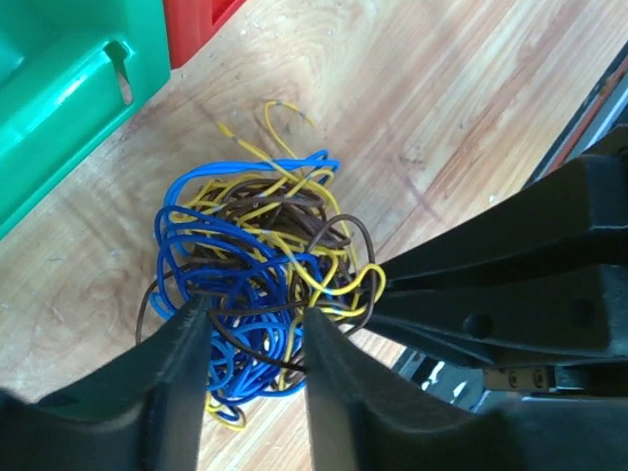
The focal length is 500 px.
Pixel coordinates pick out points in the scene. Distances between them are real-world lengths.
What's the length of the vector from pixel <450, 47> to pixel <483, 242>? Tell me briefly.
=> I'd say 14.8 centimetres.
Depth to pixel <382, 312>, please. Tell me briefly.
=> It's roughly 18.4 centimetres from the lens.
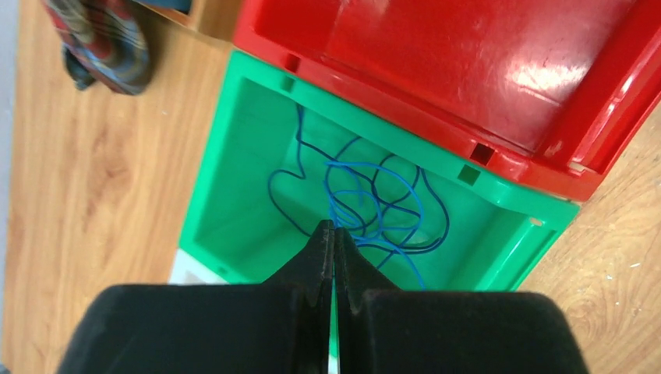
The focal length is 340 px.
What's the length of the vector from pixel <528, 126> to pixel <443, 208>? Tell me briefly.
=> I'd say 6.6 centimetres.
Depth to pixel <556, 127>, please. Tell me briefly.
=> It's roughly 17.5 centimetres from the lens.
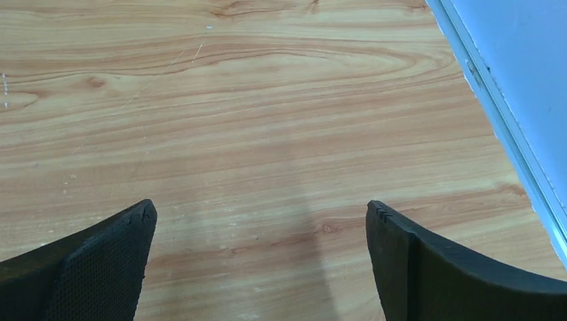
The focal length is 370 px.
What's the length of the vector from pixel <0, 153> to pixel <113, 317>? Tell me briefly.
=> I'd say 13.3 centimetres.
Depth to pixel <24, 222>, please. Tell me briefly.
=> It's roughly 17.4 centimetres from the lens.
